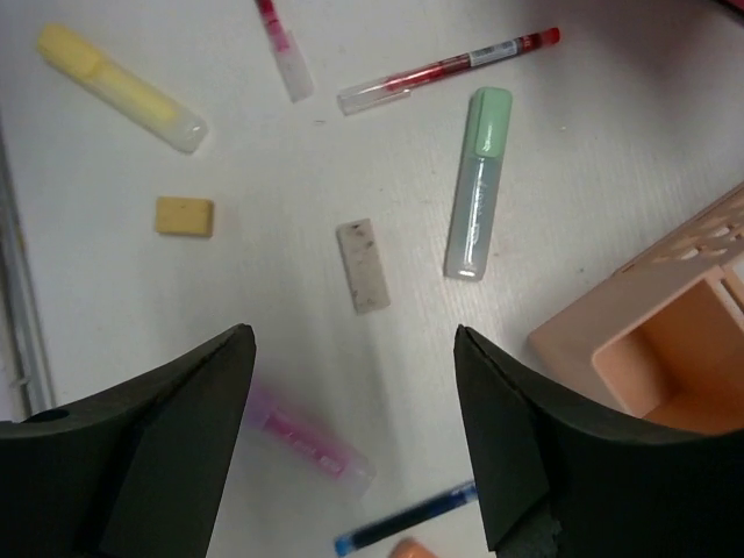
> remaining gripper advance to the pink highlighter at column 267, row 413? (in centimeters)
3.1 cm.
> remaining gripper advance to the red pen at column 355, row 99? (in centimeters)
19.2 cm.
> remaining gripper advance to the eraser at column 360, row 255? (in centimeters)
10.7 cm.
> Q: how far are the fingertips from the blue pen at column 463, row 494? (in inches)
7.1 in.
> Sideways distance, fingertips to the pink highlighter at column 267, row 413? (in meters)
Left 0.057 m.
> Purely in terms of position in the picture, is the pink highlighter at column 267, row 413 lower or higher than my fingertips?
Lower.
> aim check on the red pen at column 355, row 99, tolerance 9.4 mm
No.
